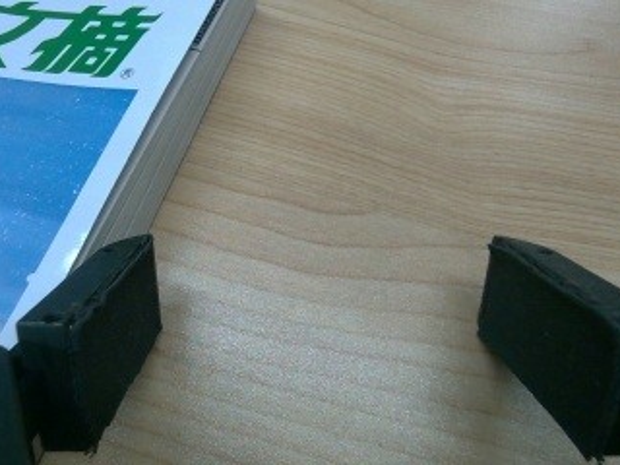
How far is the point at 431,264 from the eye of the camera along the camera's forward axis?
0.11 metres

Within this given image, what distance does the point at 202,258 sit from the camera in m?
0.11

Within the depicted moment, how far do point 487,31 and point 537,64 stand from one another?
0.072ft

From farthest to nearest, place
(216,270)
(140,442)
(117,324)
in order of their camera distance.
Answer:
(216,270), (140,442), (117,324)

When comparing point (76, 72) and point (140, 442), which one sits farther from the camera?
point (76, 72)

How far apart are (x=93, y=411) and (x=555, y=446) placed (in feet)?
0.30

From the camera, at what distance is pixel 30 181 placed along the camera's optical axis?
0.09 metres

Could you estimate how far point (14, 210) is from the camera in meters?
0.09

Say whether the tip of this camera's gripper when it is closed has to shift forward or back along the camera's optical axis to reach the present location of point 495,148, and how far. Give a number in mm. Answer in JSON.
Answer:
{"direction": "forward", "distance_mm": 20}

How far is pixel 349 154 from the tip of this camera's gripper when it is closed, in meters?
0.04

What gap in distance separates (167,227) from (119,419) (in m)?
0.05

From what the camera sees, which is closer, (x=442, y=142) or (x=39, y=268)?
(x=39, y=268)

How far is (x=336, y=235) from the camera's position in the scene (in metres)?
0.12

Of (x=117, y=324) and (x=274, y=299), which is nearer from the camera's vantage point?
(x=117, y=324)

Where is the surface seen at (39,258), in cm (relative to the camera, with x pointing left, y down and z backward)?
(5.6, 0.5, -8.3)

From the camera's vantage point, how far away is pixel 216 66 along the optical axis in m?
0.13

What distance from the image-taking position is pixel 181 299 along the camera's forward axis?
0.10 metres

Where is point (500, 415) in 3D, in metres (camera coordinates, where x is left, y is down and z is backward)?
(-0.042, 0.041, -0.096)

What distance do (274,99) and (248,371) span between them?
0.282ft

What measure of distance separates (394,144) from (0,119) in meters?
0.11

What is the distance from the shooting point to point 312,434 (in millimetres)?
91

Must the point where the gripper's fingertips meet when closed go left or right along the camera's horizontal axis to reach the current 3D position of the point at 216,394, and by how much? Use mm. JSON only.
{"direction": "left", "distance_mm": 22}

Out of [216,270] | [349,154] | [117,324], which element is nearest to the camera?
[117,324]

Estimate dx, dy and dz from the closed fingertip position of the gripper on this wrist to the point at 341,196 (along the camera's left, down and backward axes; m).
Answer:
(-0.008, -0.017, -0.008)

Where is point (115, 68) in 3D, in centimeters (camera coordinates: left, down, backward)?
(5.3, -4.4, -11.0)

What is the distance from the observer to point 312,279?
0.11 m

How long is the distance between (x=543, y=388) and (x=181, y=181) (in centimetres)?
9.9
